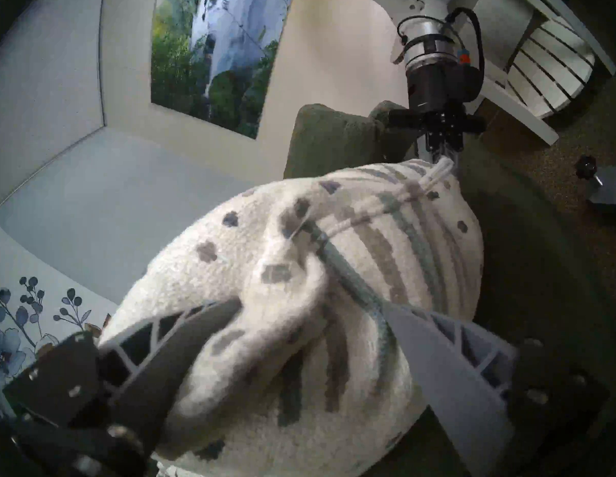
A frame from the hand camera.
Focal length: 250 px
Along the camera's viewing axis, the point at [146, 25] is 119cm out.
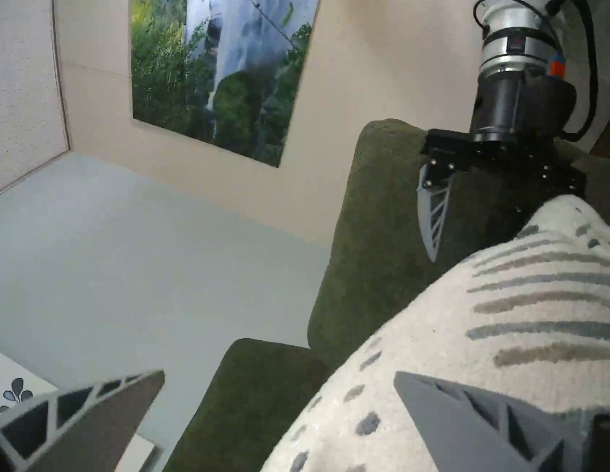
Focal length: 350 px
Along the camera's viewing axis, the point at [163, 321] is 124cm out.
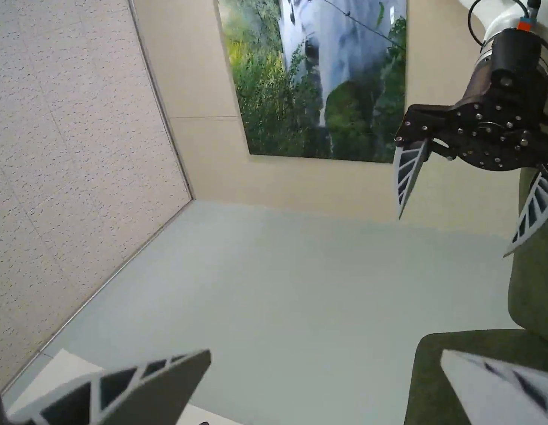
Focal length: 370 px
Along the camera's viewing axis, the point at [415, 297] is 139cm out.
